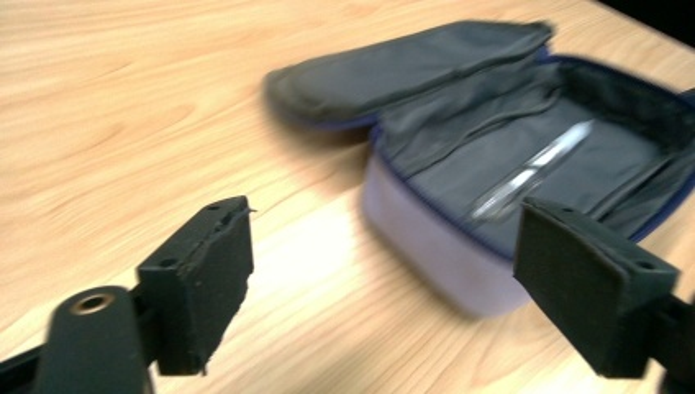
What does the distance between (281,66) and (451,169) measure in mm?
151

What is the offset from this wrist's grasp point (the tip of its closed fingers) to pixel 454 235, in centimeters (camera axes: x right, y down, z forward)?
(3.4, 0.9, 3.1)

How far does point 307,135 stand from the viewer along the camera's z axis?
22.8 centimetres

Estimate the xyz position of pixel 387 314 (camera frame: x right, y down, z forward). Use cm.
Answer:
(1.9, 5.5, 16.4)

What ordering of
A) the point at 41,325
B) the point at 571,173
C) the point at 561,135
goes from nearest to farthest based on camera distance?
the point at 41,325 < the point at 571,173 < the point at 561,135

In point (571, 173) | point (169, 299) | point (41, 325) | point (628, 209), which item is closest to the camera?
point (169, 299)

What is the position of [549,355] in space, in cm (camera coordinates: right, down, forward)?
(9.4, 7.4, 16.3)

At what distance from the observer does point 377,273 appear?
17.6 cm

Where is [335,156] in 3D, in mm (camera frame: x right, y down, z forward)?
(-7, -24, 221)

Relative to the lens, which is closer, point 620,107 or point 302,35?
point 620,107

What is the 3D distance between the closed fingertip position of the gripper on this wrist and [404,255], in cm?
7.3

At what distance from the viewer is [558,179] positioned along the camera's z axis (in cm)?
22.0

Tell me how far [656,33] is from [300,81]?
454mm

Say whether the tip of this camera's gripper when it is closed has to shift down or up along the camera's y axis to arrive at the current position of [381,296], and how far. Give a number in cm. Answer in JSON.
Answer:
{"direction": "down", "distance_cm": 4.1}

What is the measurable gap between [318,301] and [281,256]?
1.13 inches

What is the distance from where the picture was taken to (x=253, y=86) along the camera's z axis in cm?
25.1

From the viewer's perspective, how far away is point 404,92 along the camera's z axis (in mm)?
203

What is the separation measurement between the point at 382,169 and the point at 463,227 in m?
0.048

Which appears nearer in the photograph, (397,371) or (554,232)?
(554,232)

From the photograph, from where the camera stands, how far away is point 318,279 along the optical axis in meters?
0.170

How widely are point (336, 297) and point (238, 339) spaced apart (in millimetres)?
46

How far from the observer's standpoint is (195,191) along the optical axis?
19.0 cm

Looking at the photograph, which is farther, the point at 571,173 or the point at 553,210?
the point at 571,173

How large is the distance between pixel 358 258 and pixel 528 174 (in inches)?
4.84

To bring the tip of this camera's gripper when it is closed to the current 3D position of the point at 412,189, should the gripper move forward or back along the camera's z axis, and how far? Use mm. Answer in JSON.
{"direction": "forward", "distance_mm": 44}

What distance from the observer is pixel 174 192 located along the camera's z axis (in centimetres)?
18.7

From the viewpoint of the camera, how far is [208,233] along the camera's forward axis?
0.076 meters
